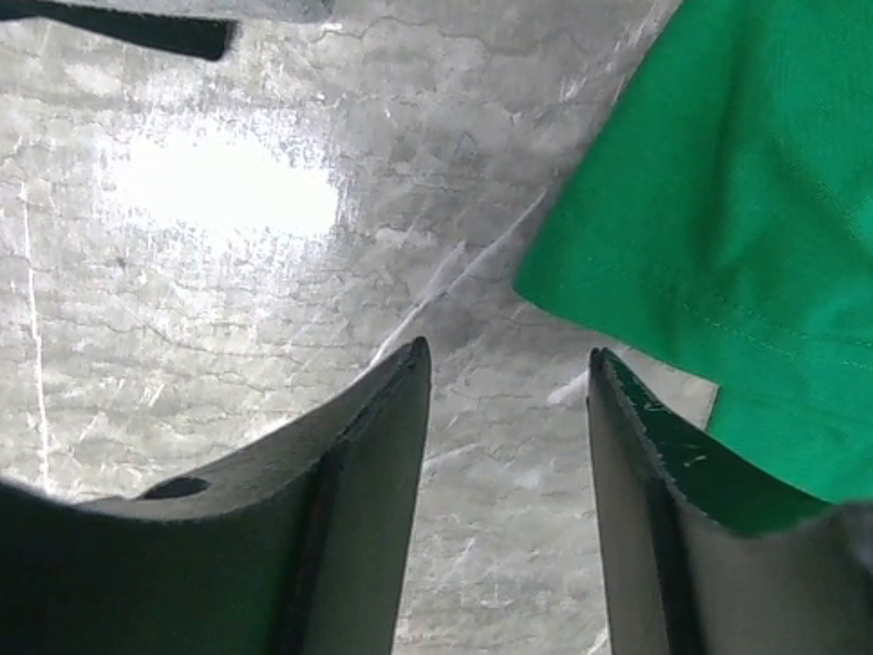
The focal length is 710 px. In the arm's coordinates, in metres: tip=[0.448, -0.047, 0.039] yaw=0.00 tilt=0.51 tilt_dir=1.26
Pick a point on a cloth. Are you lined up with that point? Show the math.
Cloth: at (837, 205)
Going straight down, the gripper lands at: (496, 311)
Offset right in the picture: about 0.069 m
Offset up in the picture: about 0.032 m
Picture right, in the arm's axes = (cos(yaw), sin(yaw)) = (cos(0.00), sin(0.00)) = (1.000, 0.000)
Picture up, in the arm's axes = (-sin(yaw), cos(yaw)) = (0.000, 1.000)
Move = offset right * picture right + offset up * picture up = 0.069 * (1.000, 0.000) + 0.032 * (0.000, 1.000) = (0.069, 0.032) m
Goal = tip + move = (0.448, -0.047) + (0.069, 0.032) = (0.517, -0.015) m
Length of the move = sqrt(0.069^2 + 0.032^2) = 0.076 m
Lined up (within 0.02 m)? 0.076 >= 0.02, so no
